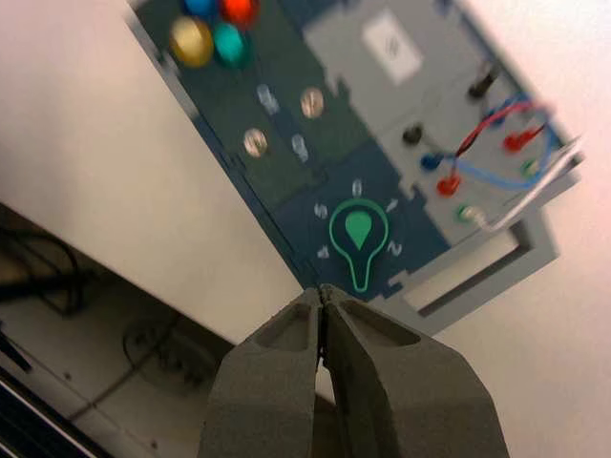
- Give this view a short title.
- Gripper above a board with dial and wires
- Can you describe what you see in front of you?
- A grey and dark blue board with a handle cut-out lies on a pale surface, with a teardrop-shaped dial, coloured round pieces, small metal parts and several plugs with wires on it. My dark gripper fingers reach in from the bottom of the view. Black cables and bars are visible in the dim area at the lower left.
- Q: distance between the knob near (358, 241) and the spot at (528, 405)? Don't use digits.
- twenty-four centimetres
- Report the depth value at the knob near (358, 241). Don't use digits.
- twenty-nine centimetres
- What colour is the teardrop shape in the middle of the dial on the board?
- Green
